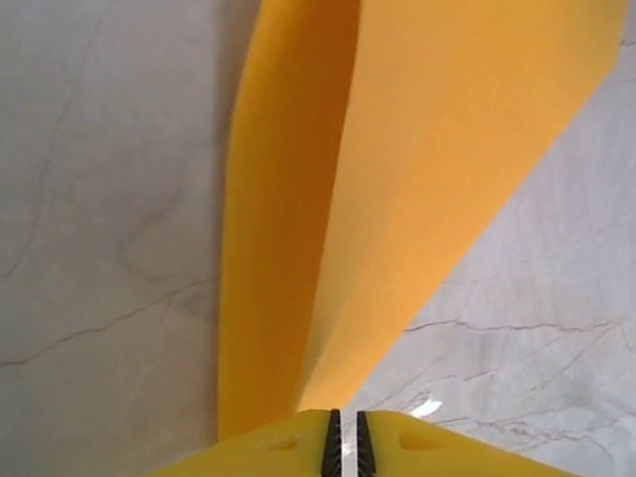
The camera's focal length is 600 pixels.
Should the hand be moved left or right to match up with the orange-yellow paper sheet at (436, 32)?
Right.

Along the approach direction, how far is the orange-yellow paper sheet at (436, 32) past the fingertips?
3.9cm.

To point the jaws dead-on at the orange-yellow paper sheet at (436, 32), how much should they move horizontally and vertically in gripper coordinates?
Right 1.5cm / up 5.5cm.

